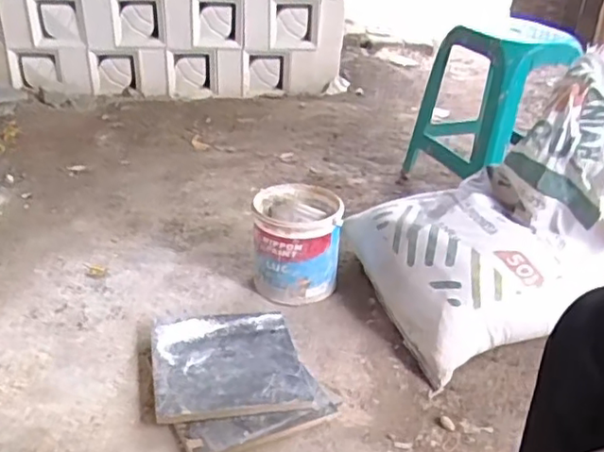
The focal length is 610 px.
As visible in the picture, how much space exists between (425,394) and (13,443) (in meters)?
0.652

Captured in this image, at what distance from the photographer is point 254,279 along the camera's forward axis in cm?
121.8

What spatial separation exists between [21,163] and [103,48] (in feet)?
2.037

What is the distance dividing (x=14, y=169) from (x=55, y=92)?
1.780 ft

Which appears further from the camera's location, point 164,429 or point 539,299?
point 539,299

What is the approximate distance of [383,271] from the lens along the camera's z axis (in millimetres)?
1155

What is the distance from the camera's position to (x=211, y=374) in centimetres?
98.2

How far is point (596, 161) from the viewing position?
113.0 centimetres

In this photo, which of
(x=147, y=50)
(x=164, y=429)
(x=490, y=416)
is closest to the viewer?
(x=164, y=429)

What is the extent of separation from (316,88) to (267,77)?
0.609 feet

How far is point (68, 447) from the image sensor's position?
0.865 meters

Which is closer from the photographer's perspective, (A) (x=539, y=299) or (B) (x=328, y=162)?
(A) (x=539, y=299)

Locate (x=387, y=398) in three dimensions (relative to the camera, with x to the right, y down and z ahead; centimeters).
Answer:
(14.4, 29.3, 102.1)

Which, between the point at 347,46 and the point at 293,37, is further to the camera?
the point at 347,46

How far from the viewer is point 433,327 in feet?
3.363

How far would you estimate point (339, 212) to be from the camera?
3.799 ft

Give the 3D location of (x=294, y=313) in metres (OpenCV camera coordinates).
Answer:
(-0.015, 0.174, 1.198)

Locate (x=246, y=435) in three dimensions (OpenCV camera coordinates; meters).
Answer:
(-0.084, 0.315, 0.901)

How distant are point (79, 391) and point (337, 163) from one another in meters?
1.096

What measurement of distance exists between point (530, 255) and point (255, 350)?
0.518 metres

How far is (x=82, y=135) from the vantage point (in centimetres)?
183.6

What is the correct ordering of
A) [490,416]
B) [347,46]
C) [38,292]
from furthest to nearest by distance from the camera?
[347,46] > [38,292] > [490,416]

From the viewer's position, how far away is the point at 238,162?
1.803 metres
